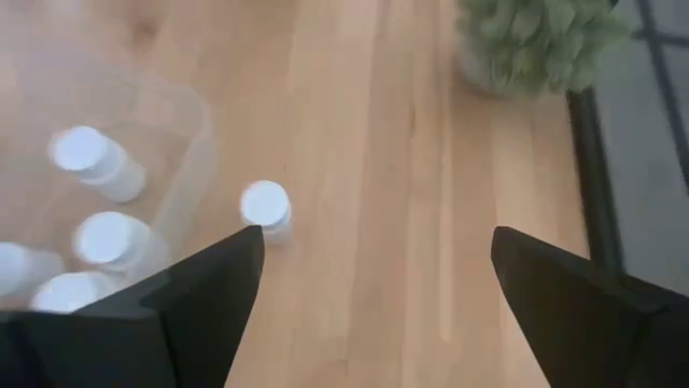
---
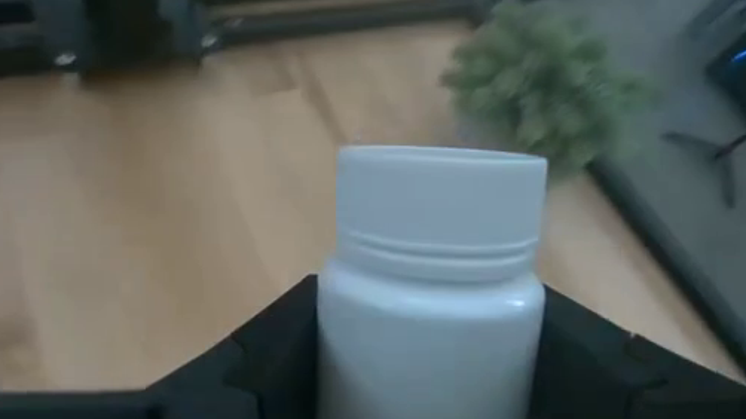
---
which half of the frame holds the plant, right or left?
right

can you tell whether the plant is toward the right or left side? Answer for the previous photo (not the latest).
right

